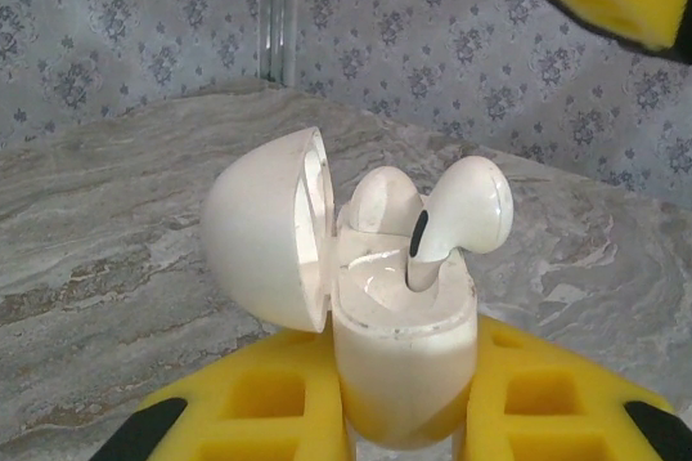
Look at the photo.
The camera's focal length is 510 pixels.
Question: Between the claim that the lid is further left than the white earbud @ column 385, row 204 and the claim that the white earbud @ column 385, row 204 is further left than the lid, which is mistaken, the second claim or the first claim?
Answer: the second claim

Question: If we want the lid and the white earbud @ column 385, row 204 less likely to touch, which way should the lid be nudged sideways in the picture, left or right?
Answer: left

